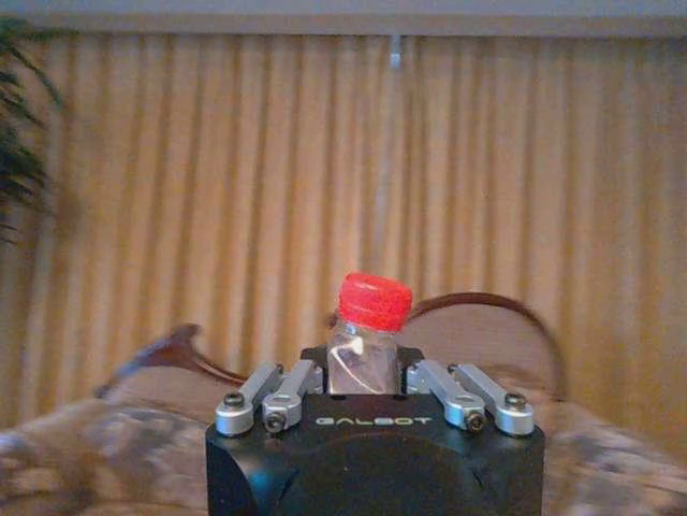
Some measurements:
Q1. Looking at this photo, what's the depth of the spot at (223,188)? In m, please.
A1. 2.152 metres.

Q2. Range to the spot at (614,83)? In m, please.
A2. 2.051 metres.

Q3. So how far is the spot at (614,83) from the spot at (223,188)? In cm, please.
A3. 201.3 centimetres.

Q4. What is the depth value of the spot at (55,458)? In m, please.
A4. 1.192 metres.

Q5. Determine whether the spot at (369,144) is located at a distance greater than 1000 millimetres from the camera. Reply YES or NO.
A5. YES.

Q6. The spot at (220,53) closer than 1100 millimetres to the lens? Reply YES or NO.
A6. NO.

